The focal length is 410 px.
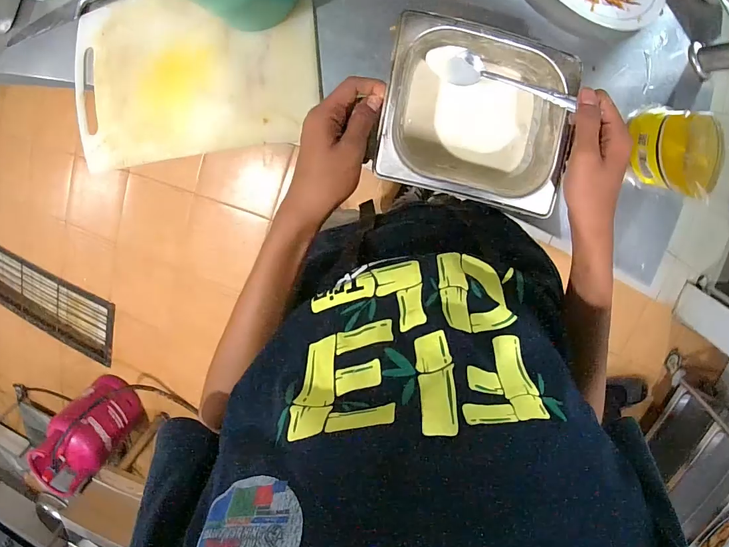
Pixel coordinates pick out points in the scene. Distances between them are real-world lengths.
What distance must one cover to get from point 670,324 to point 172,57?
6.024ft

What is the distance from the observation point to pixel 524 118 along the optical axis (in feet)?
1.296

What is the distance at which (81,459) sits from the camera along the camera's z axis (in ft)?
3.824

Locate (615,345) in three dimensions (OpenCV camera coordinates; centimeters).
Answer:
(103.4, 28.2, 142.4)

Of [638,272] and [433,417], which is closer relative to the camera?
[433,417]

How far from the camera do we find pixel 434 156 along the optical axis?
42.9 centimetres

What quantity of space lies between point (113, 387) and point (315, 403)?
1.614 metres

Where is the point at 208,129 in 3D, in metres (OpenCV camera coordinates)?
(-0.181, -0.172, 0.437)

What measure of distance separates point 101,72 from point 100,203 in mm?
1136

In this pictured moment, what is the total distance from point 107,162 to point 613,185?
0.578 meters

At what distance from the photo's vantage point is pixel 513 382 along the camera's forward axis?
25.0 centimetres

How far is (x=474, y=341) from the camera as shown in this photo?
0.900ft

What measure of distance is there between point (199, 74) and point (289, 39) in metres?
0.117

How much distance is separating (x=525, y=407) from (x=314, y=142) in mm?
263

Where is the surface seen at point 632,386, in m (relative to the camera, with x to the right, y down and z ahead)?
(1.120, 0.449, 1.370)

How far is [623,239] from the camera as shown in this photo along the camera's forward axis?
452 millimetres

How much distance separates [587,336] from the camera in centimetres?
33.5

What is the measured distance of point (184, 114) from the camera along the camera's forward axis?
43.1cm

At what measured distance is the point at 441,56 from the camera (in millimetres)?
342
